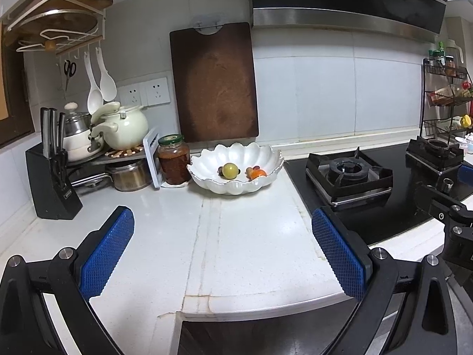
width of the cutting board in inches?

About 10.7 inches, judging by the image.

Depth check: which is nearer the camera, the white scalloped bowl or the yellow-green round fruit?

That would be the white scalloped bowl.

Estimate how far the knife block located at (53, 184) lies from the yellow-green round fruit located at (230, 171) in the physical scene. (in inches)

About 20.7 inches, straight-line.

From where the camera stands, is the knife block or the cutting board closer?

The knife block is nearer.

